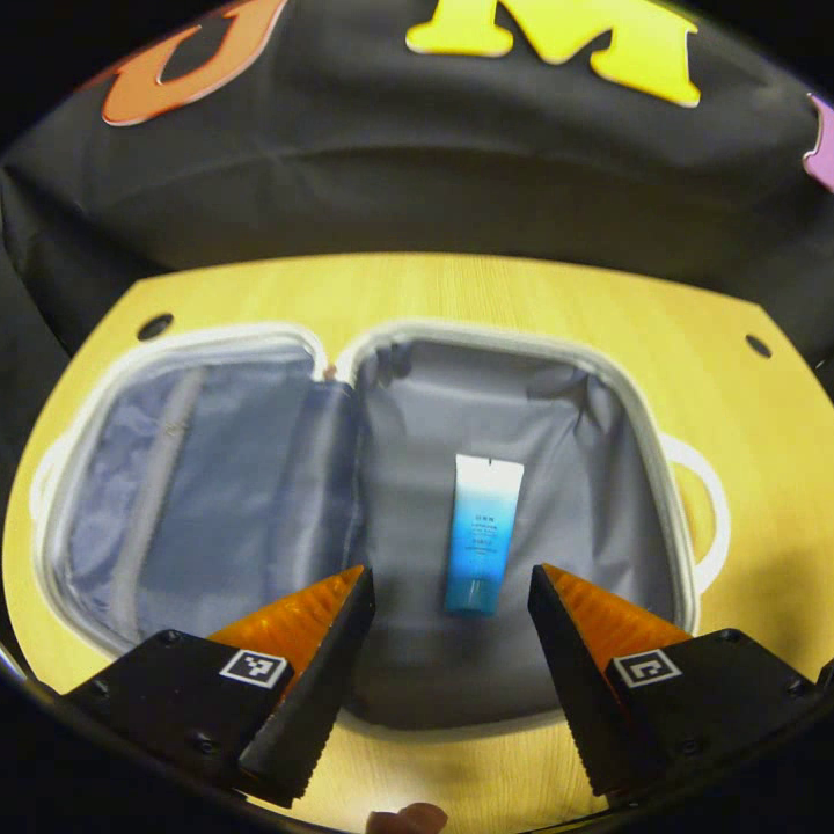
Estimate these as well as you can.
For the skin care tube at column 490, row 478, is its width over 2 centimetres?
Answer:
Yes
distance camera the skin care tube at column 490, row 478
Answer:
Looks like 234 millimetres.
